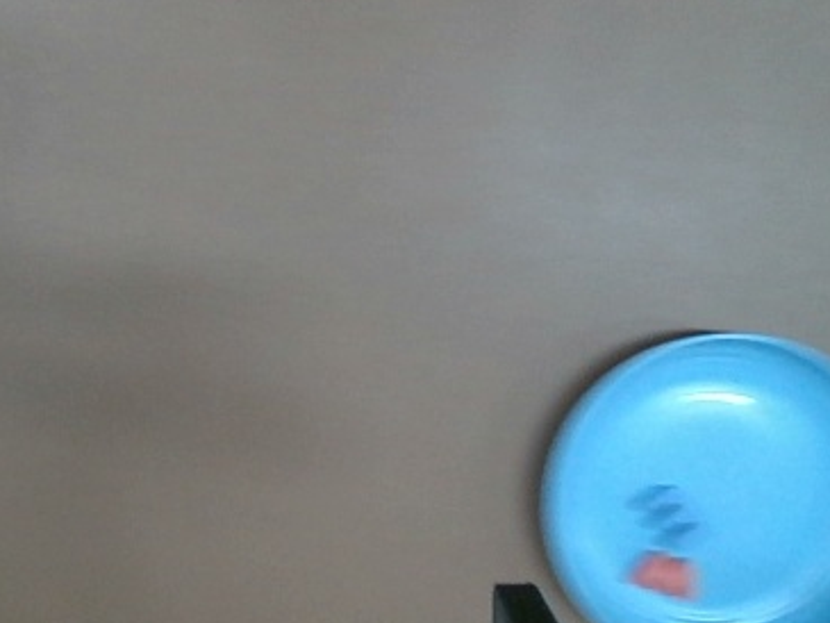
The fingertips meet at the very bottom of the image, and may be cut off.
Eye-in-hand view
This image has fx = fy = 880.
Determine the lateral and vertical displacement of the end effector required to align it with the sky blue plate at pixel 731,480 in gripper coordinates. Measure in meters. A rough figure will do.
0.27 to the right, 0.10 down
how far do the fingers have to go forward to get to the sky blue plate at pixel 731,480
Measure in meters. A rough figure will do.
0.33
